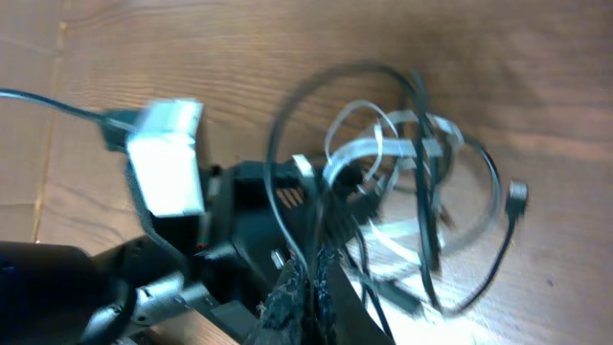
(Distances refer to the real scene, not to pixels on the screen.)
The spot at pixel (290, 211) and the spot at pixel (448, 283) sit about 8.9 in from each other.
Of the spot at pixel (290, 211) and the spot at pixel (61, 180), the shallower in depth is the spot at pixel (290, 211).
The z-distance from the camera to the spot at pixel (72, 153) is 28.5 in.
